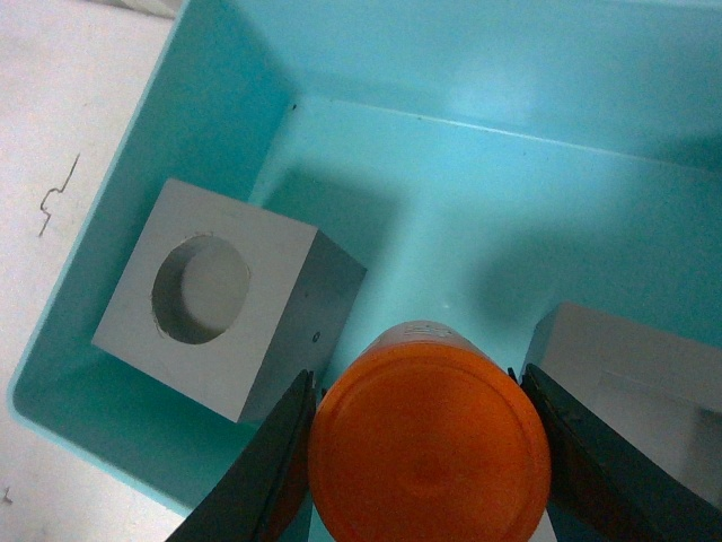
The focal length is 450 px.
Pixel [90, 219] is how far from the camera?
8.1 in
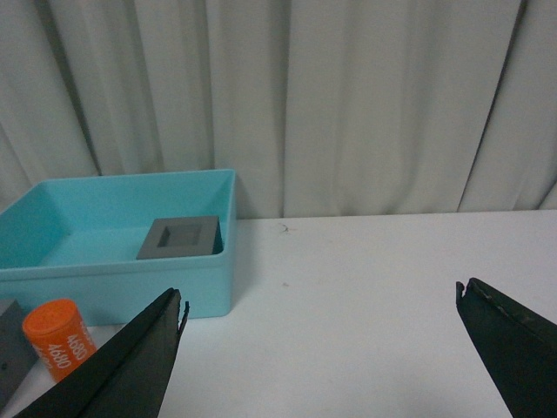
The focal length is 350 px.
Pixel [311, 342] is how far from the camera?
15.5 in
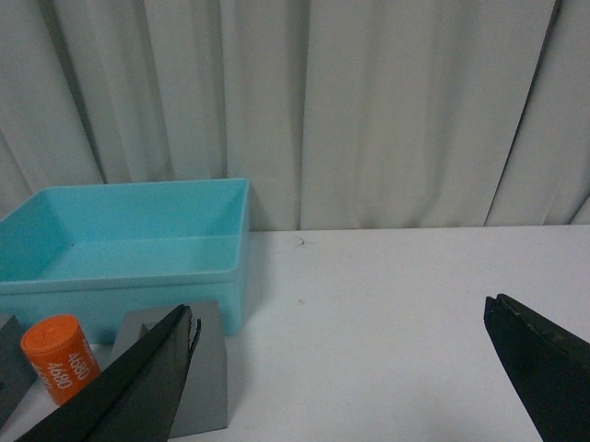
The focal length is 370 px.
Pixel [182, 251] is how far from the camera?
22.4 in
